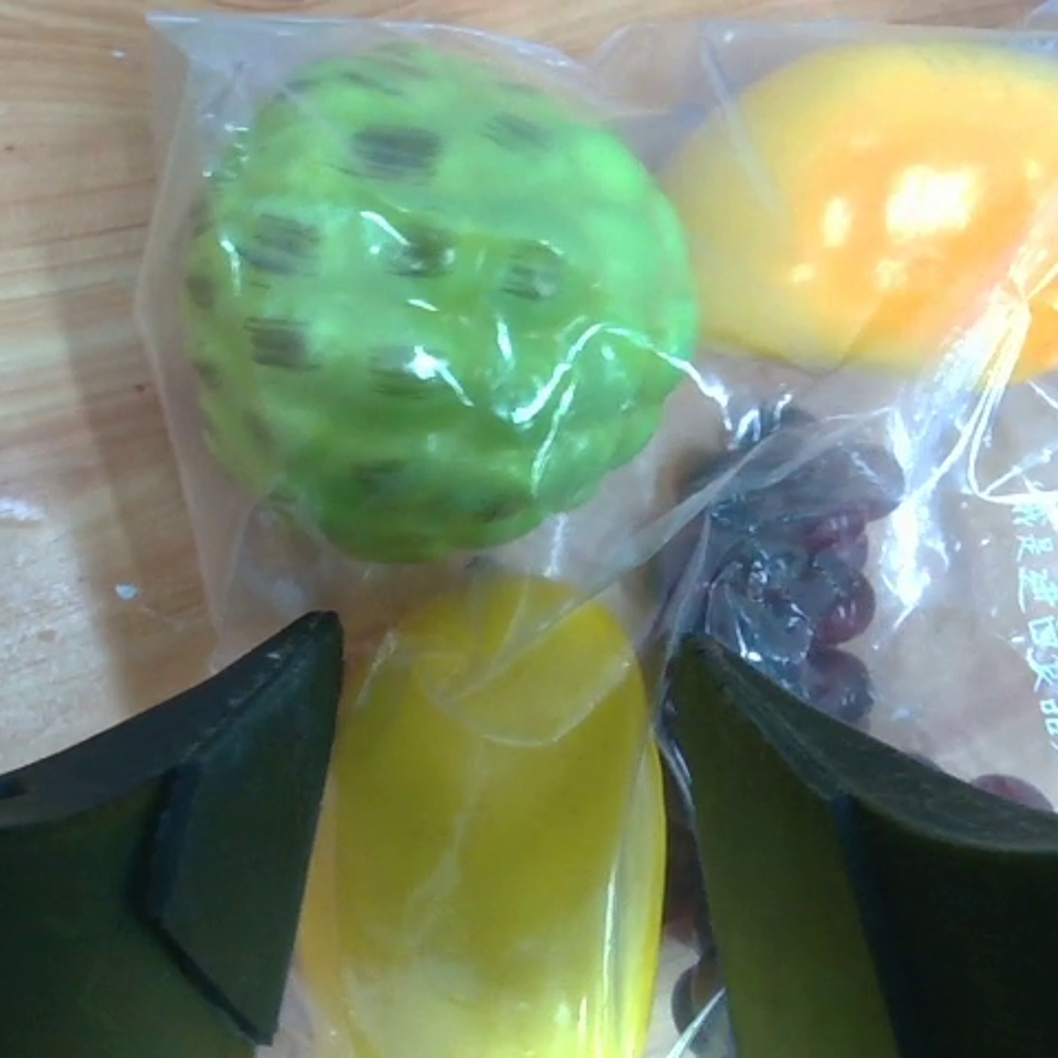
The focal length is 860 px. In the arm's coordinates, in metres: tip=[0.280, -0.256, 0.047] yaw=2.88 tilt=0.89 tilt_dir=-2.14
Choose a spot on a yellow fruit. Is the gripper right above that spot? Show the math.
Yellow fruit: at (488, 840)
Going straight down, the gripper lands at: (507, 643)
Error right in the picture ≈ -0.009 m
Error up in the picture ≈ -0.027 m
Picture right, in the arm's axes = (cos(yaw), sin(yaw)) = (cos(2.88), sin(2.88)) = (-0.966, 0.259)
Picture up, in the arm's axes = (-sin(yaw), cos(yaw)) = (-0.259, -0.966)
Move = error right × picture right + error up × picture up = -0.009 × (-0.966, 0.259) + (-0.027) × (-0.259, -0.966) = (0.016, 0.024) m
Goal = tip + move = (0.280, -0.256) + (0.016, 0.024) = (0.296, -0.232) m
Distance to move = √(0.016² + 0.024²) = 0.029 m
Lined up (within 0.02 m)? 0.029 ≥ 0.02, so no
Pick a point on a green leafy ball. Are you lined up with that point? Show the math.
Green leafy ball: at (433, 307)
Going straight down, the gripper lands at: (507, 643)
Error right in the picture ≈ -0.021 m
Error up in the picture ≈ 0.050 m
Picture right, in the arm's axes = (cos(yaw), sin(yaw)) = (cos(2.88), sin(2.88)) = (-0.966, 0.259)
Picture up, in the arm's axes = (-sin(yaw), cos(yaw)) = (-0.259, -0.966)
Move = error right × picture right + error up × picture up = -0.021 × (-0.966, 0.259) + 0.050 × (-0.259, -0.966) = (0.007, -0.054) m
Goal = tip + move = (0.280, -0.256) + (0.007, -0.054) = (0.287, -0.310) m
Distance to move = √(0.007² + (-0.054)²) = 0.054 m
Lined up (within 0.02 m)? 0.054 ≥ 0.02, so no
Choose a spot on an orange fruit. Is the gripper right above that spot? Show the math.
Orange fruit: at (918, 210)
Going straight down, the gripper lands at: (507, 643)
Error right in the picture ≈ 0.068 m
Error up in the picture ≈ 0.077 m
Picture right, in the arm's axes = (cos(yaw), sin(yaw)) = (cos(2.88), sin(2.88)) = (-0.966, 0.259)
Picture up, in the arm's axes = (-sin(yaw), cos(yaw)) = (-0.259, -0.966)
Move = error right × picture right + error up × picture up = 0.068 × (-0.966, 0.259) + 0.077 × (-0.259, -0.966) = (-0.086, -0.057) m
Goal = tip + move = (0.280, -0.256) + (-0.086, -0.057) = (0.194, -0.313) m
Distance to move = √((-0.086)² + (-0.057)²) = 0.103 m
Lined up (within 0.02 m)? 0.103 ≥ 0.02, so no
